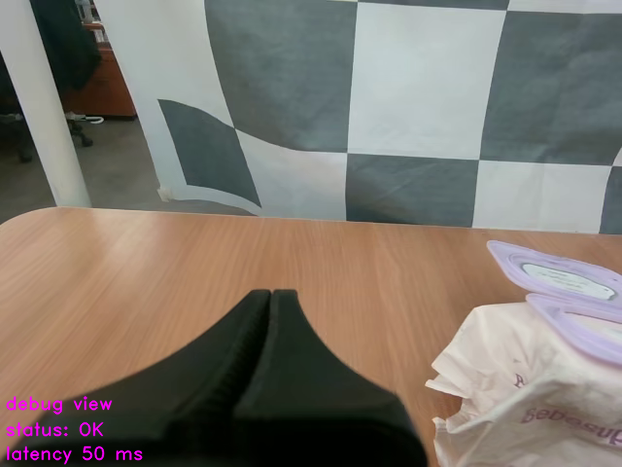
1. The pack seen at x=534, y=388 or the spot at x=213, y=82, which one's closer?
the pack seen at x=534, y=388
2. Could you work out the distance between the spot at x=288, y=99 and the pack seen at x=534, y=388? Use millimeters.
356 mm
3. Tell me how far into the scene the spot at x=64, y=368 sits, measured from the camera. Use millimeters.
263 mm
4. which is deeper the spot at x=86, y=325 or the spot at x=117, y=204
the spot at x=117, y=204
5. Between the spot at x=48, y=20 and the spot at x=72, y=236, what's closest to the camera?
the spot at x=72, y=236
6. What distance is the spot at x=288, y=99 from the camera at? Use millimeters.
419 mm
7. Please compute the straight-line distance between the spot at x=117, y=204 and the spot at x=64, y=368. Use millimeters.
1805 mm
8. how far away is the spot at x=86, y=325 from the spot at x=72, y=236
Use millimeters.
149 mm
